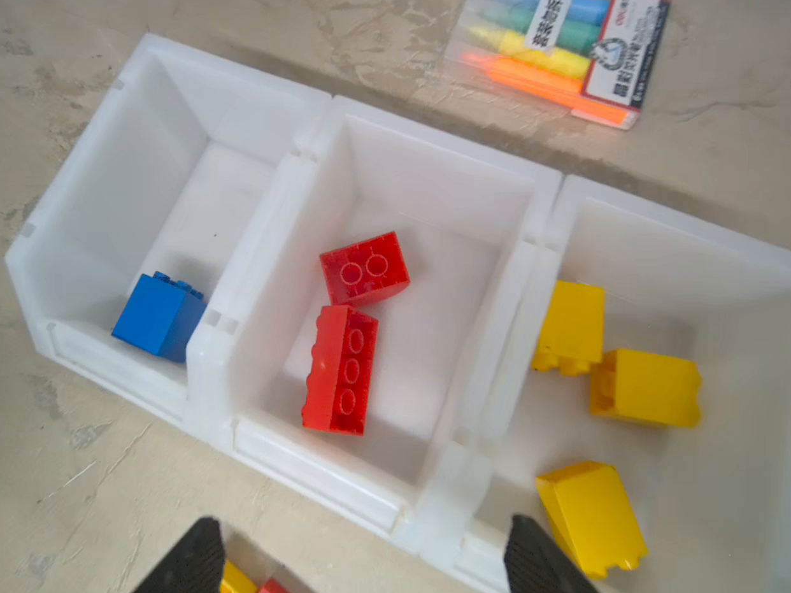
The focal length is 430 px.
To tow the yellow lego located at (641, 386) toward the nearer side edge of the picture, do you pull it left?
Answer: no
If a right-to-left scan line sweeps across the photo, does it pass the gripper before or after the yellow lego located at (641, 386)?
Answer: after
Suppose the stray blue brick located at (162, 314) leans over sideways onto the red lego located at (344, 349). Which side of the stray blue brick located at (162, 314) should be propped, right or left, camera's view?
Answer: right
